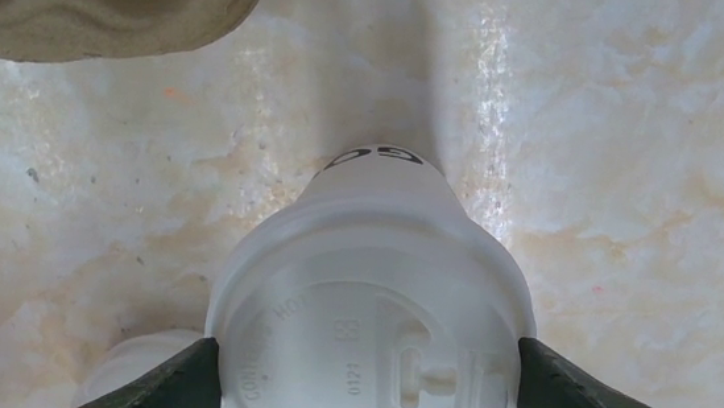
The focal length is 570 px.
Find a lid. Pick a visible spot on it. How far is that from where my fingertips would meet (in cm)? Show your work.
Where the fingertips would meet: pixel (370, 349), depth ≈ 14.9 cm
Lid: pixel (371, 320), depth ≈ 13.6 cm
Ahead = object depth − fingertip depth = 13.6 − 14.9 = -1.3 cm
Right of the fingertips ≈ 0.1 cm
Down from the fingertips ≈ -0.9 cm
Total distance = √(ahead² + right² + down²) = √((-1.3)² + 0.1² + (-0.9)²) = 1.6 cm
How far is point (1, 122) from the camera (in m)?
0.233
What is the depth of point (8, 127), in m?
0.234
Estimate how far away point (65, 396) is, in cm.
30.0
